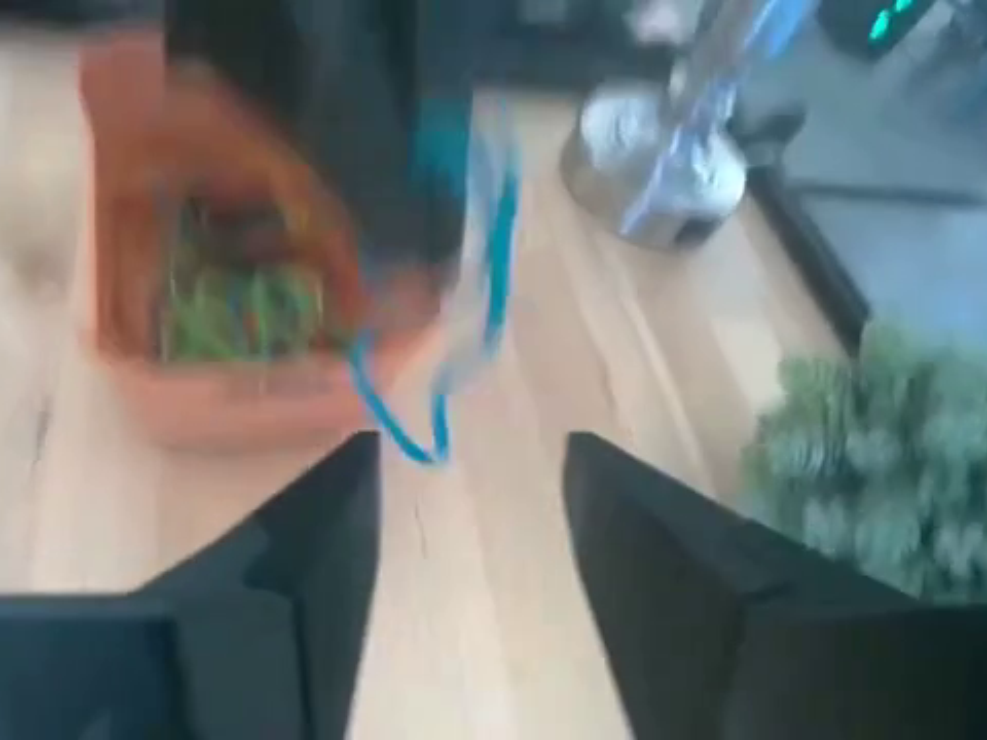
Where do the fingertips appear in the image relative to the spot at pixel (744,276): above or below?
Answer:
Below
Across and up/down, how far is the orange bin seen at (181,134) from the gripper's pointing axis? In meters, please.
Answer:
Left: 0.136 m, up: 0.048 m
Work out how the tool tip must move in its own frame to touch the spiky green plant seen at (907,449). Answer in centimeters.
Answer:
Right: 17.3 cm, down: 5.7 cm, forward: 12.4 cm
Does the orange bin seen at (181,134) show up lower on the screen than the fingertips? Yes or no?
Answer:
No
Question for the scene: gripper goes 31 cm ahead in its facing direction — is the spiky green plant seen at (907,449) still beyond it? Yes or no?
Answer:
No
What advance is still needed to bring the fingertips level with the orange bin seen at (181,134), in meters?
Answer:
0.296 m
